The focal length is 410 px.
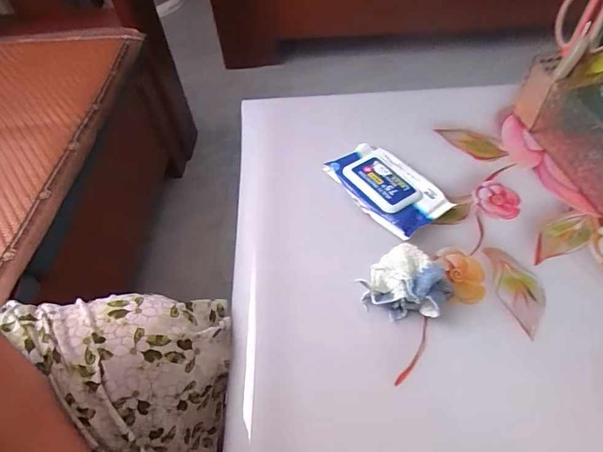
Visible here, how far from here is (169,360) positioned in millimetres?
387

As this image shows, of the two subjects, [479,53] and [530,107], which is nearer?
[530,107]

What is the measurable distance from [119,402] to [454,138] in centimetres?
53.3

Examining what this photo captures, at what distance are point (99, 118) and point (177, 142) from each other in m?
0.427

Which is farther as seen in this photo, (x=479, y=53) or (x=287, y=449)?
(x=479, y=53)

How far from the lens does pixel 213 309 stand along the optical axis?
46.9 centimetres

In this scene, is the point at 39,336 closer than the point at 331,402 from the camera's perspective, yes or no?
Yes

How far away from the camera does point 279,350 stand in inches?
32.49

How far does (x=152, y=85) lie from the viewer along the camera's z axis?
1.043 metres

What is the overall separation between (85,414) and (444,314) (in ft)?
1.176

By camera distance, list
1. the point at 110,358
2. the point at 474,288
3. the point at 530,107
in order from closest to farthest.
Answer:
the point at 110,358 < the point at 474,288 < the point at 530,107

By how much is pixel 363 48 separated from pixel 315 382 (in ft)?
3.811

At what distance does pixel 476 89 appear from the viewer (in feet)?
2.254

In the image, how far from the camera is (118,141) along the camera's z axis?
44.38 inches

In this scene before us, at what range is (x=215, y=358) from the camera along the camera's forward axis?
43.1 centimetres

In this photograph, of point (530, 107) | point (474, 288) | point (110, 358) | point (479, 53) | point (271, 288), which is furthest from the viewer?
point (479, 53)

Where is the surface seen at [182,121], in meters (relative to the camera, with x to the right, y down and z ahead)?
(-0.325, -0.283, 1.115)

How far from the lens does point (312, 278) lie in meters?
0.786

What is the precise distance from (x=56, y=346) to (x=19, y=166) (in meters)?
0.416

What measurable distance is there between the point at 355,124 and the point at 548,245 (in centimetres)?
37.4

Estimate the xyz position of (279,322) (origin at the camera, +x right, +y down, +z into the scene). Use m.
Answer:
(-0.045, 0.192, 0.815)

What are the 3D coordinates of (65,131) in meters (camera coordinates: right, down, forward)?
(-0.397, -0.158, 0.689)

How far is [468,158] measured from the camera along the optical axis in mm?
573
